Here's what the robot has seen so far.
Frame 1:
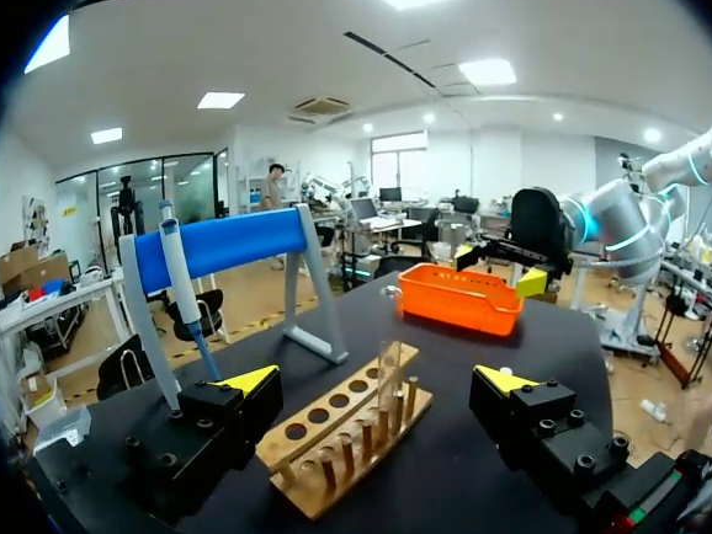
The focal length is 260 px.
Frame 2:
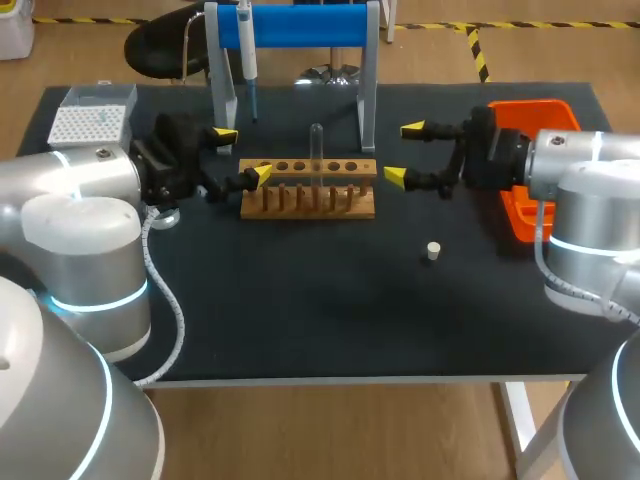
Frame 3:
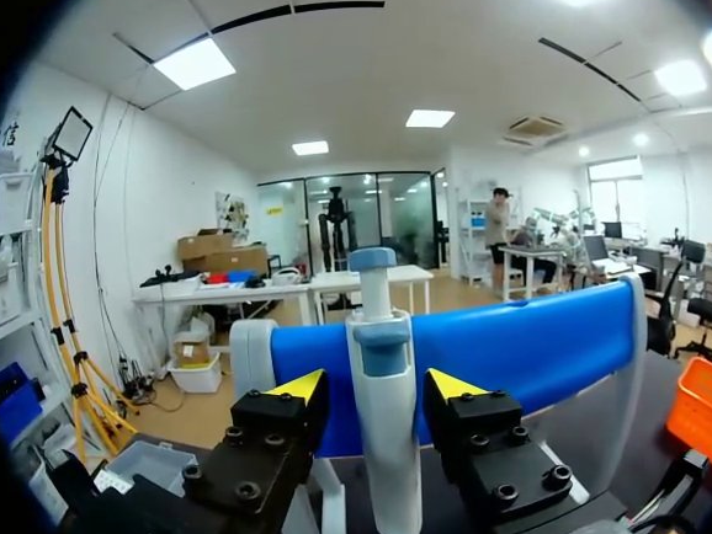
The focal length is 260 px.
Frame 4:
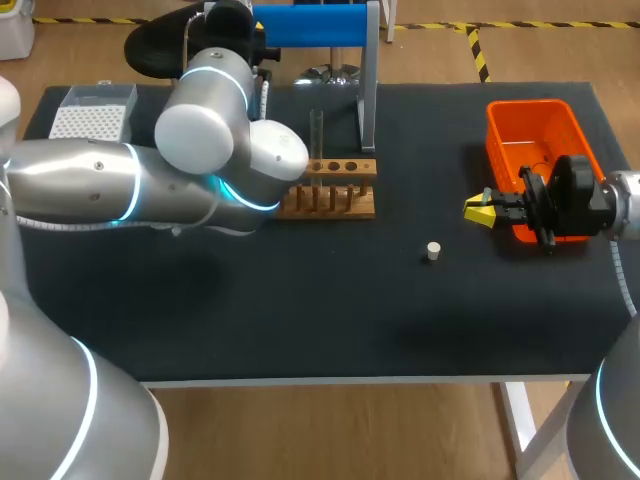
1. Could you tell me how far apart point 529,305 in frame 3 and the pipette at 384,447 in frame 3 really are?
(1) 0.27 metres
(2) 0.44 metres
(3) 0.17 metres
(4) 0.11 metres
(4)
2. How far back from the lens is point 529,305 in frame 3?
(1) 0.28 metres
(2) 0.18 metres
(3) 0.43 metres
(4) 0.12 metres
(4)
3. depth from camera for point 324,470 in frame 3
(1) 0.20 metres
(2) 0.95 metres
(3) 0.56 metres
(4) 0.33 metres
(1)
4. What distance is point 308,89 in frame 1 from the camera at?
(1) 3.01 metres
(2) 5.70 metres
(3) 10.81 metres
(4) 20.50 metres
(1)
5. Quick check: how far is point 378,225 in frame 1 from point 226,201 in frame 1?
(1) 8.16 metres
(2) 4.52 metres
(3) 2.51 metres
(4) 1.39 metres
(2)
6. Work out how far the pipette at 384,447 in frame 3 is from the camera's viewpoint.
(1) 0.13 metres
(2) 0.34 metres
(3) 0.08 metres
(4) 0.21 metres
(3)
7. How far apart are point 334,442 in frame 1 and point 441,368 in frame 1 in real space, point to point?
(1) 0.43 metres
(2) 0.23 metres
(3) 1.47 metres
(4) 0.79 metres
(2)
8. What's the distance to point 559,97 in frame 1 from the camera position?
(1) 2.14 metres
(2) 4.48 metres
(1)
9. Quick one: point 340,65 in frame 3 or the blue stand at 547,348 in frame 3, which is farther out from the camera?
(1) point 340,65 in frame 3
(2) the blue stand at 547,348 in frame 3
(1)
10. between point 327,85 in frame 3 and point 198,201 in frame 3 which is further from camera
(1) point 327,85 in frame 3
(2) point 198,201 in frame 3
(2)
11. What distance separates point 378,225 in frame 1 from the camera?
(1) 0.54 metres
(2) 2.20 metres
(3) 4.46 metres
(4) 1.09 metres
(2)
